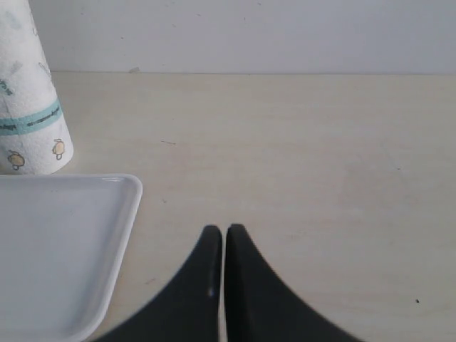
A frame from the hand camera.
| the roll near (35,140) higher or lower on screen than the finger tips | Higher |
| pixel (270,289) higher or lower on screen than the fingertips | Lower |
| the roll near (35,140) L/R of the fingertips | Left |
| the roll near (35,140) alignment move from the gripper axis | Left by 21.0 cm and down by 5.0 cm |
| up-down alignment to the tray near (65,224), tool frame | Down by 11.7 cm |
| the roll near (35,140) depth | 39.7 cm |
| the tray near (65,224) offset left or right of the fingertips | Left by 15.9 cm |
